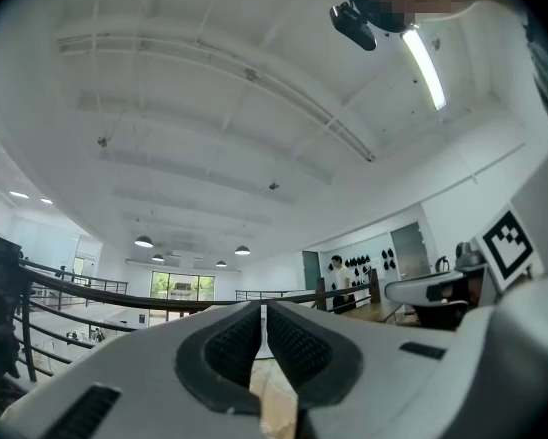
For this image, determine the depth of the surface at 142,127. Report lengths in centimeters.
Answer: 197.7 centimeters
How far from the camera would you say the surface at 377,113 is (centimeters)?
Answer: 205.3 centimeters
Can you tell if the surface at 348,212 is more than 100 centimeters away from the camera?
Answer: yes
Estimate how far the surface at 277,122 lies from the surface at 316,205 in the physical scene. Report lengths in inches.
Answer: 98.2 inches
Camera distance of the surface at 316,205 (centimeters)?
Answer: 421.8 centimeters
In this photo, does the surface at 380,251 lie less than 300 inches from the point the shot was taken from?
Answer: yes
